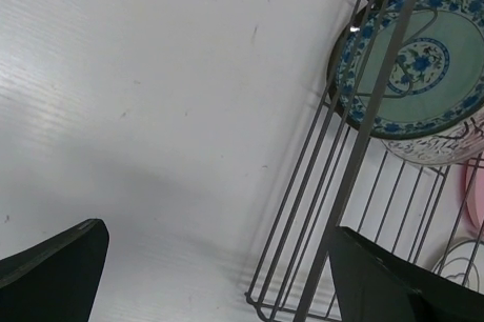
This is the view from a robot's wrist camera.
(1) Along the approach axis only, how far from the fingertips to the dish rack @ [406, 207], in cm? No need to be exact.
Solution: 21 centimeters.
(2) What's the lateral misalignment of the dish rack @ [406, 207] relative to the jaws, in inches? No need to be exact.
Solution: 8 inches right.
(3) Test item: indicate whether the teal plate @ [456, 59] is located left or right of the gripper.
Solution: Right.
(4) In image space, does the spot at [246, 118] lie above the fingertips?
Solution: Yes.
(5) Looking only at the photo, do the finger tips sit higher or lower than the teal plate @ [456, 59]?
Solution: Lower.
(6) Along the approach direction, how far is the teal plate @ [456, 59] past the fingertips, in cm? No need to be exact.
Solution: 21 centimeters.
